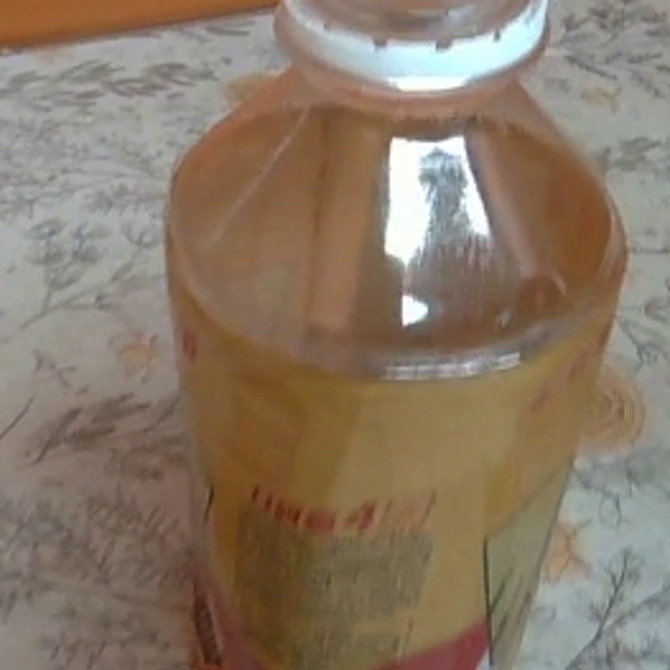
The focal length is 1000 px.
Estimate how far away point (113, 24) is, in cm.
50.0
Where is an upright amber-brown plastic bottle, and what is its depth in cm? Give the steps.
Location: (393, 436)
Opposite edges: (177, 337), (618, 299)
Apparent span = √((618 - 177)² + (337 - 299)²) = 443 px
Physical span ≈ 6.0 cm
Depth = focal length × physical span / apparent span = 1000 × 6.0 / 443 = 13.5 cm
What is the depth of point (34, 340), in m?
0.325
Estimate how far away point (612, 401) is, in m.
0.298
